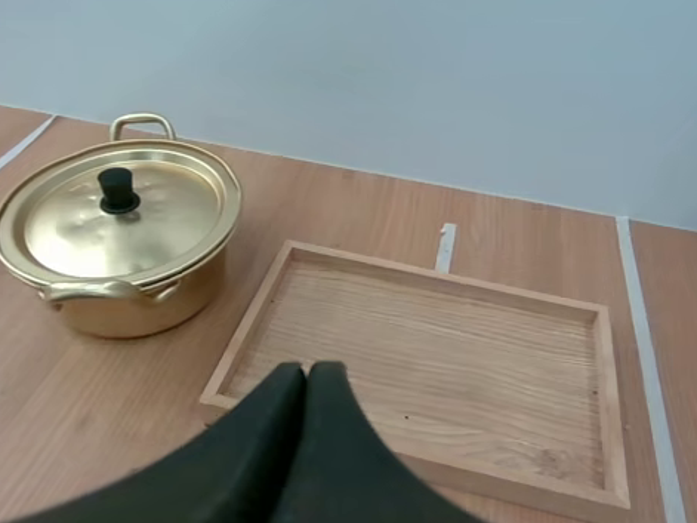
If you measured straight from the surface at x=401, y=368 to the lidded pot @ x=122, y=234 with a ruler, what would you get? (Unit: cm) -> 21.1
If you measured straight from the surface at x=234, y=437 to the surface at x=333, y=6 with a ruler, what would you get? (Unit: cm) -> 46.6
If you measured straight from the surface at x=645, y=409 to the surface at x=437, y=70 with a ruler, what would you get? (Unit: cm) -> 31.7
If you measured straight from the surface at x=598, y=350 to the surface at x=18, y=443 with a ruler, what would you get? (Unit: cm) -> 38.6
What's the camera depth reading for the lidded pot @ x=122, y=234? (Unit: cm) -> 39.3
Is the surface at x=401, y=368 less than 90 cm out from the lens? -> Yes
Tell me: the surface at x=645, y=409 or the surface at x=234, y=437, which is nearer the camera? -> surface at x=234, y=437
